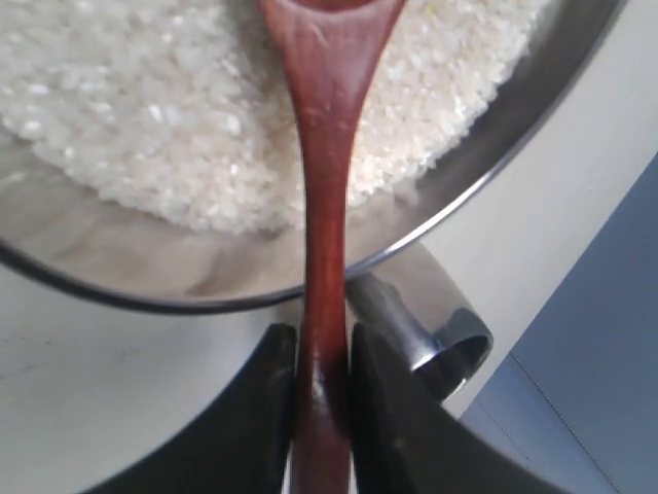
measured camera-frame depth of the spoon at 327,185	3.8 inches
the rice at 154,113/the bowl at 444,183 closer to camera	the rice
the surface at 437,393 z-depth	8.5 inches
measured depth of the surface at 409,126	4.9 inches
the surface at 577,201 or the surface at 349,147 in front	the surface at 349,147
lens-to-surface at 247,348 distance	10.1 inches
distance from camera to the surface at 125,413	9.3 inches
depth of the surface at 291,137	4.5 inches
